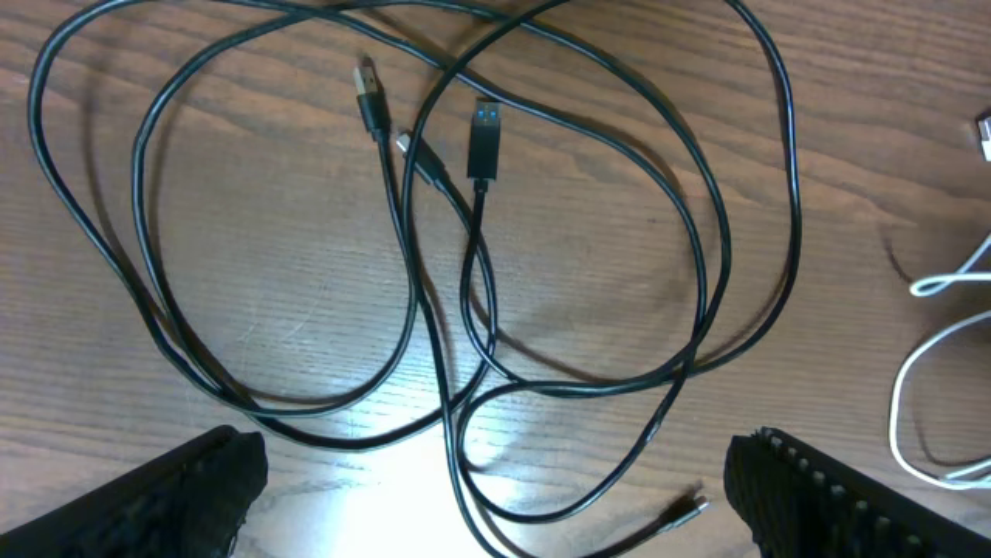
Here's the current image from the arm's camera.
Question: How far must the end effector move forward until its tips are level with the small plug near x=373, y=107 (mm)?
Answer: 187mm

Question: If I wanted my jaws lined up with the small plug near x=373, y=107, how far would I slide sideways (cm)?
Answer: left: 6.1cm

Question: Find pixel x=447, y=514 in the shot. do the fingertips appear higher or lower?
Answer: higher

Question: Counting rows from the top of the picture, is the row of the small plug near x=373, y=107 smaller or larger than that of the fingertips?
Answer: smaller

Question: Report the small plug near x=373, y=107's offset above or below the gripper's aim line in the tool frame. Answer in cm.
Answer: up: 4.0cm

